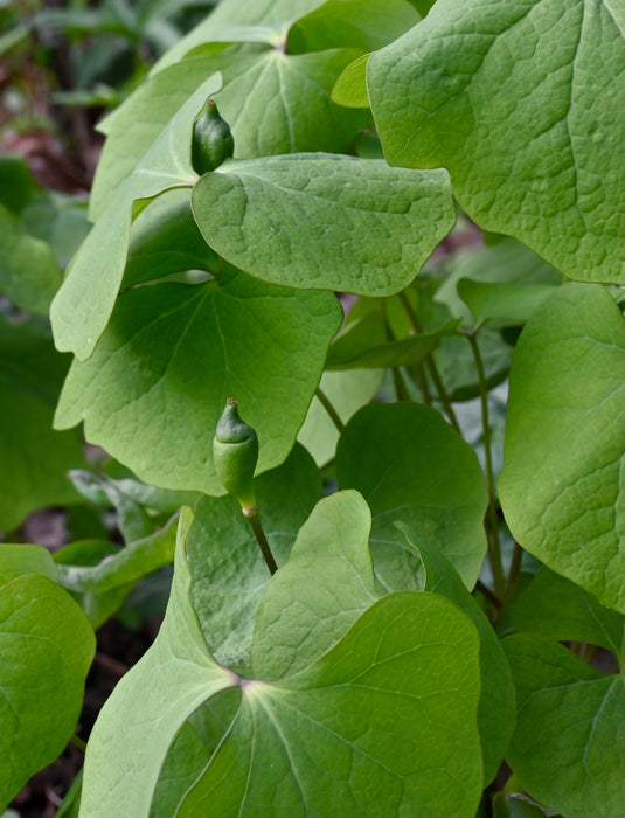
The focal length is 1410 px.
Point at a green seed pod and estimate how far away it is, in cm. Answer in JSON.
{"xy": [236, 455], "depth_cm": 32.3}
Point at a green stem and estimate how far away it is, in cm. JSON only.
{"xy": [490, 471], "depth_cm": 42.8}
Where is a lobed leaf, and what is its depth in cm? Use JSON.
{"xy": [198, 375], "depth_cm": 37.3}
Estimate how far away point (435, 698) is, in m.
0.303
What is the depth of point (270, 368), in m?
0.367
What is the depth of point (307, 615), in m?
0.325
